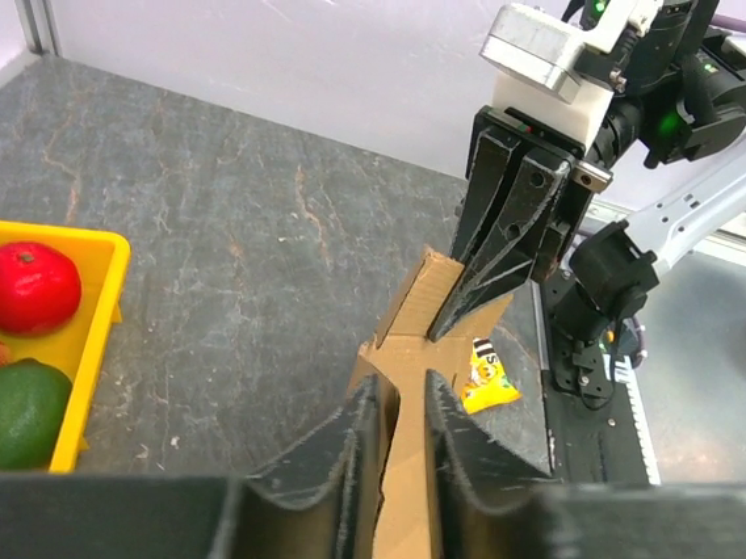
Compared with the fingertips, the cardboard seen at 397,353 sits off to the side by 3mm to the left.
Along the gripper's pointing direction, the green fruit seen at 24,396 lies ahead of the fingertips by 107mm.
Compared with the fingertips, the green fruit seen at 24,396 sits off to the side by 265mm to the left.
